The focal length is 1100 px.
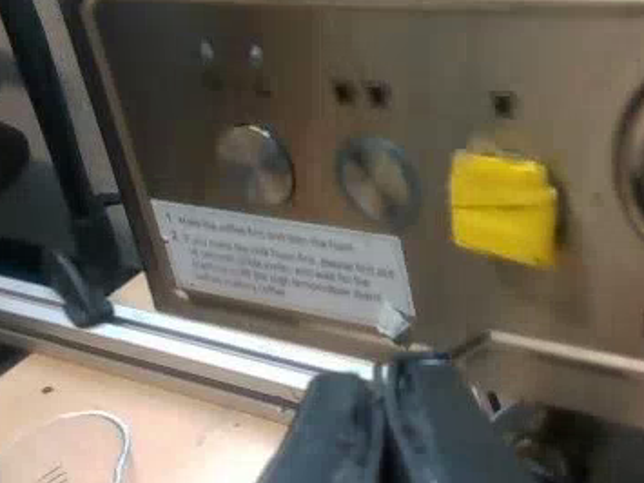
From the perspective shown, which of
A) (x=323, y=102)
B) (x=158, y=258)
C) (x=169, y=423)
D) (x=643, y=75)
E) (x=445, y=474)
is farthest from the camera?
(x=169, y=423)

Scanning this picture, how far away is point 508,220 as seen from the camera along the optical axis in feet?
0.697

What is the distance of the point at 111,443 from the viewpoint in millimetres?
454

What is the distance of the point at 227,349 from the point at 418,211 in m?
0.419

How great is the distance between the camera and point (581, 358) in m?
0.224

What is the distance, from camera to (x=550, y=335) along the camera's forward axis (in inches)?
8.88

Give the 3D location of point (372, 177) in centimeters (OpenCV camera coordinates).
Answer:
(1.1, -1.4, 23.1)

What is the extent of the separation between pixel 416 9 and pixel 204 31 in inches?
2.09

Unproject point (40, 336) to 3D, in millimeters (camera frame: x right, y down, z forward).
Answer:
(-178, 60, 717)

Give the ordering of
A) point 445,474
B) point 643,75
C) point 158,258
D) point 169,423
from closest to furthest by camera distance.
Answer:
point 445,474 < point 643,75 < point 158,258 < point 169,423

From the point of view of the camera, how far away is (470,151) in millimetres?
214

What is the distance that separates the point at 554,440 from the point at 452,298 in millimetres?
57

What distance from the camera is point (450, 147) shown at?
216 millimetres

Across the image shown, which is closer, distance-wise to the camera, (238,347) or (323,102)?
(323,102)

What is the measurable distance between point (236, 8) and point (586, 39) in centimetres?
7.6

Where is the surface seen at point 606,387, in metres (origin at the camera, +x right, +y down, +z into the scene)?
(0.058, 0.030, 0.224)

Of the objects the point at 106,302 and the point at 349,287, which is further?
the point at 106,302

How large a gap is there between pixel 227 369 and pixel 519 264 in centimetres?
41.4

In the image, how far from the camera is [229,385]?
24.60 inches

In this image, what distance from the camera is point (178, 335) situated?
2.172ft

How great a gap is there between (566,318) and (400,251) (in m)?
0.038

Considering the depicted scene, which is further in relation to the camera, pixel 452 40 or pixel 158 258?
pixel 158 258

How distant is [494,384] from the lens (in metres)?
0.240
